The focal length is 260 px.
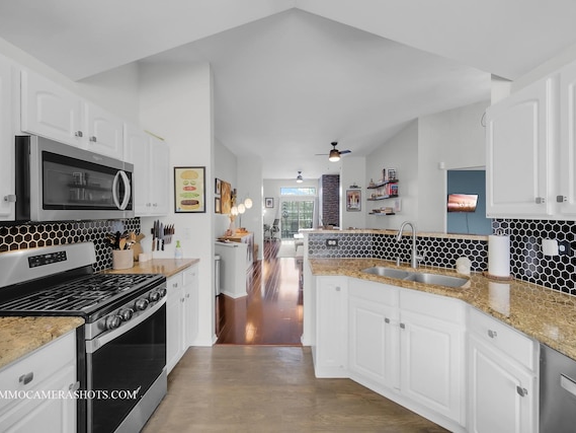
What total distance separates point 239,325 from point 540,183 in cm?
310

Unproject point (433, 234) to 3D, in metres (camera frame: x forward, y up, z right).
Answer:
(2.27, -0.16, 1.26)

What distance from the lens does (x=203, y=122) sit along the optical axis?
2.79m

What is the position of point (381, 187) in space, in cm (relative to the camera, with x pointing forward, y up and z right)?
(600, 67, 213)

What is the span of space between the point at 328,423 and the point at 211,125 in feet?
9.17

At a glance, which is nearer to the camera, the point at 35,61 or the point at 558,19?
the point at 558,19

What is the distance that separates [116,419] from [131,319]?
0.50m

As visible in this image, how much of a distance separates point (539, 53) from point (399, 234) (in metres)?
1.40

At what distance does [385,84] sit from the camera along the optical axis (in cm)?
318

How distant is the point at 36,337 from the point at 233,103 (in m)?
3.38

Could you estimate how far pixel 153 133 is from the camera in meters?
2.81

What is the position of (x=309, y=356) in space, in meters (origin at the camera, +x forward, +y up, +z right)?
(2.51, -1.33, 0.20)

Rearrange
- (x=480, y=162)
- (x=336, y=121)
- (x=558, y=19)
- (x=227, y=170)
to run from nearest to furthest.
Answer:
1. (x=558, y=19)
2. (x=480, y=162)
3. (x=336, y=121)
4. (x=227, y=170)

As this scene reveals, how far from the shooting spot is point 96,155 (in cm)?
172

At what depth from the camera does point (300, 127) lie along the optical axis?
4754mm

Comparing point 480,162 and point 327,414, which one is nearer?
point 327,414

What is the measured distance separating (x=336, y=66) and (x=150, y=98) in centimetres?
201

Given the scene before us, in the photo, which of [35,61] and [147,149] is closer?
[35,61]

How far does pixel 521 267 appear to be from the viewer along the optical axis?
184cm

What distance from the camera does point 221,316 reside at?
3.53m

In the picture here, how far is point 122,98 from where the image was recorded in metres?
2.55

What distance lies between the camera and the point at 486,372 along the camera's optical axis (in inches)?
53.2

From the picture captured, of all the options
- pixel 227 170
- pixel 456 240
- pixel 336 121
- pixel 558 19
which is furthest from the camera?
pixel 227 170
